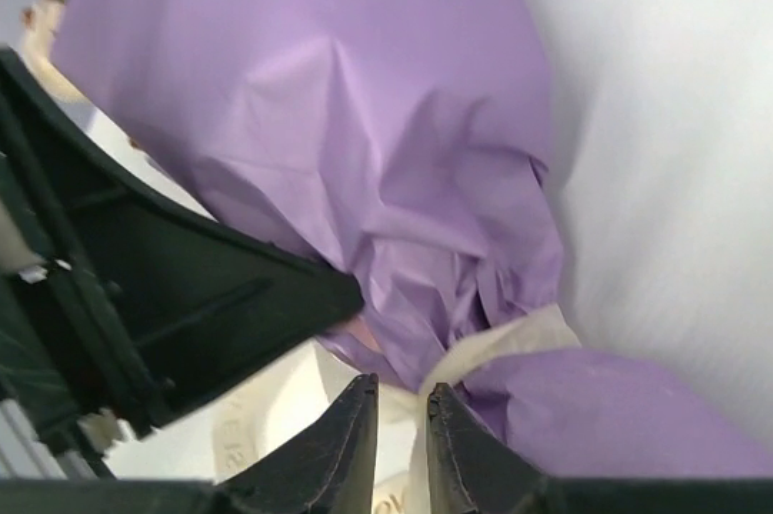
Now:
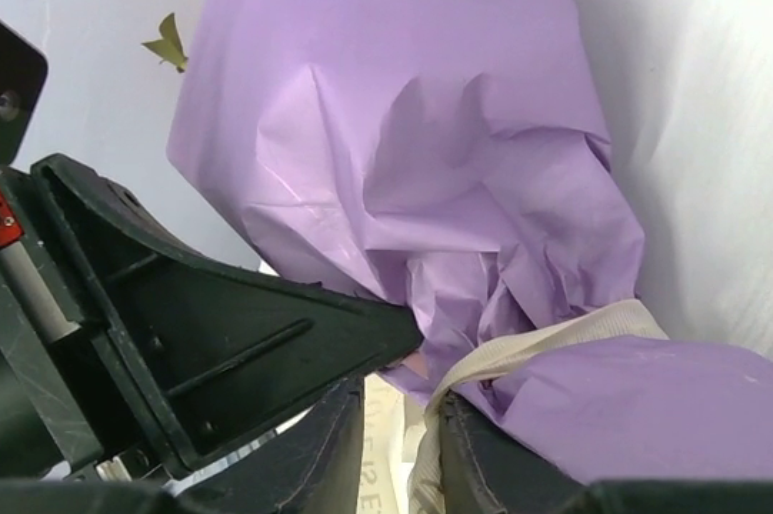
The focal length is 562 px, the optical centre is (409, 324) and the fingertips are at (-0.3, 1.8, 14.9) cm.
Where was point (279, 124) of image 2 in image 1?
[273, 84]
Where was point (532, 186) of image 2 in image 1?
[486, 193]
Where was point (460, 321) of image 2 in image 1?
[424, 309]
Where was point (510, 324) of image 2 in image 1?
[471, 319]
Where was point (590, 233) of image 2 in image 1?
[523, 242]
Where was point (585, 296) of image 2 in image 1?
[514, 294]
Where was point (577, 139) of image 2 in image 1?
[524, 160]
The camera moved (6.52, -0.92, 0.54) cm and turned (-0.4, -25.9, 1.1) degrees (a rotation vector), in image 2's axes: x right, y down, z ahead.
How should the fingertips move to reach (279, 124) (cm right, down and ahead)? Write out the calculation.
In image 1: (273, 84)
Lens distortion: small
With the camera's turn undone = (273, 84) rotated by (0.4, 25.9, -1.1) degrees = (527, 81)
Shift in x = 527 − 279 = 248 px
Pixels from centre = 527 − 409 = 118 px
Depth = (focal length × move right − pixels from centre × move ahead) / shift = (562 × 6.52 − 118 × 0.54) / 248 = (3664.24 − 63.72) / 248 = 3600.52 / 248 = 14.5 cm
Right of the camera = (x − centre x) × depth / focal length = (279 − 409) × 14.5 / 562 = -3.4 cm
Down from the camera = (y − centre y) × depth / focal length = (124 − 324) × 14.5 / 562 = -5.2 cm
From the fingertips = (right, down, depth) − fingertips = (-3.4, -5.2, 14.5) − (-0.3, 1.8, 14.9) = (-3.1, -7.0, -0.4) cm
Between the fingers? no
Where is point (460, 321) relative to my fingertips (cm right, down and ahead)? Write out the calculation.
In image 1: (424, 309)
Lens distortion: small
With the camera's turn undone = (424, 309) rotated by (0.4, 25.9, -1.1) degrees = (700, 300)
Shift in x = 700 − 460 = 240 px
Pixels from centre = 700 − 409 = 291 px
Depth = (focal length × move right − pixels from centre × move ahead) / shift = (562 × 6.52 − 291 × 0.54) / 240 = (3664.24 − 157.14) / 240 = 3507.1 / 240 = 14.6 cm
Right of the camera = (x − centre x) × depth / focal length = (460 − 409) × 14.6 / 562 = 1.3 cm
Down from the camera = (y − centre y) × depth / focal length = (321 − 324) × 14.6 / 562 = -0.1 cm
From the fingertips = (right, down, depth) − fingertips = (1.3, -0.1, 14.6) − (-0.3, 1.8, 14.9) = (1.6, -1.9, -0.3) cm
Between the fingers? maybe
